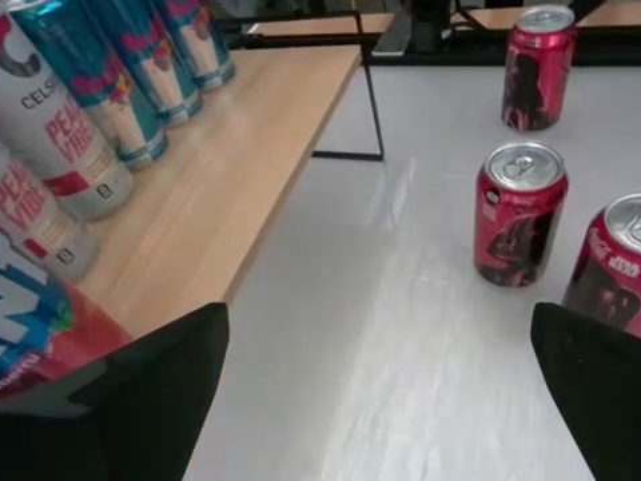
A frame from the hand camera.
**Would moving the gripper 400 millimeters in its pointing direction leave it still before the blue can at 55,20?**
Nope

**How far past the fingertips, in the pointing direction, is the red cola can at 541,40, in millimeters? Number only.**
372

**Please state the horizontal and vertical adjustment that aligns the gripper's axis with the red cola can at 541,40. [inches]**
right: 7.5 and up: 4.0

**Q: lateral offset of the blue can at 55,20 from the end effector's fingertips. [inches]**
left: 7.6

